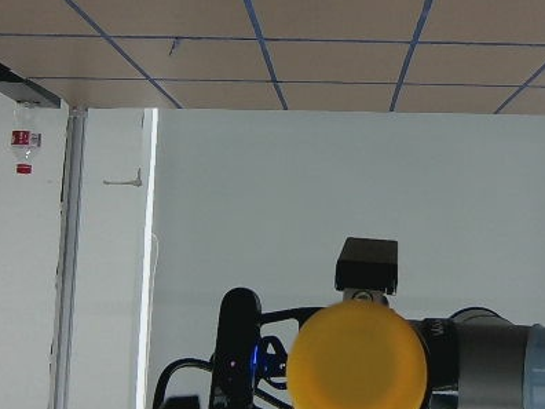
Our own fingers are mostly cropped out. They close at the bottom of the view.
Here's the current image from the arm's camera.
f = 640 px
Q: How far is the yellow button from my fingertips in cm? Answer in a sentence.
A: From the end effector fingertips to the yellow button it is 12.0 cm.
